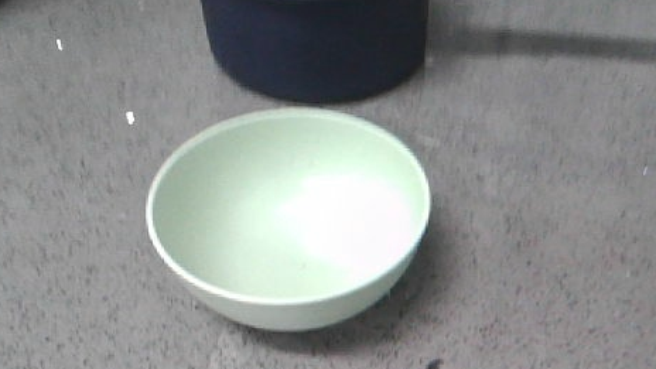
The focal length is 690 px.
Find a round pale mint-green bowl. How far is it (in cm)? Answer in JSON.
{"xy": [290, 215], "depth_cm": 39.7}
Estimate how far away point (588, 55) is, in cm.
52.4
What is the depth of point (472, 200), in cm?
41.8
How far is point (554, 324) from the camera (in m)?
0.359
